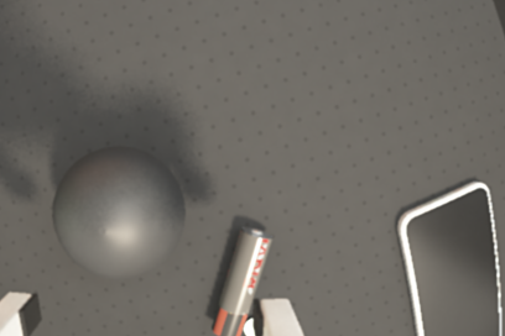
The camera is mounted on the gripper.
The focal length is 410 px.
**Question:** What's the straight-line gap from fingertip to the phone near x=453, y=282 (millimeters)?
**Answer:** ~206 mm.

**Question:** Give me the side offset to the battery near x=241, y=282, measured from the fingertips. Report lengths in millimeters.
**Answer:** Right 46 mm.

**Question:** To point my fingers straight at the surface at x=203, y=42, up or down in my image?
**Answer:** Up.

